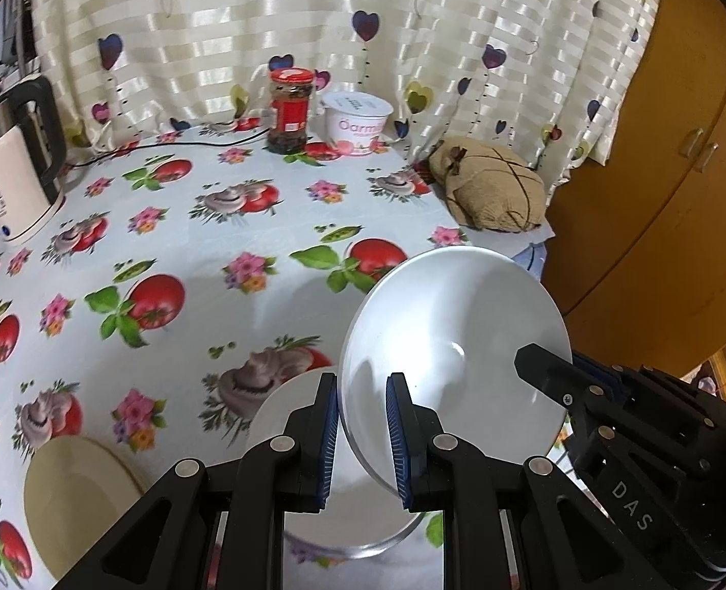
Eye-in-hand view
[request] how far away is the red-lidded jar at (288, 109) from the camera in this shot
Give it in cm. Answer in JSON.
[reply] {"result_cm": 39.0}
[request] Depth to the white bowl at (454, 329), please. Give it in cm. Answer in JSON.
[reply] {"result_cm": 16.2}
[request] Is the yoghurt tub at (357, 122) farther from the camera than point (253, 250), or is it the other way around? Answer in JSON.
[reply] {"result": "yoghurt tub at (357, 122)"}
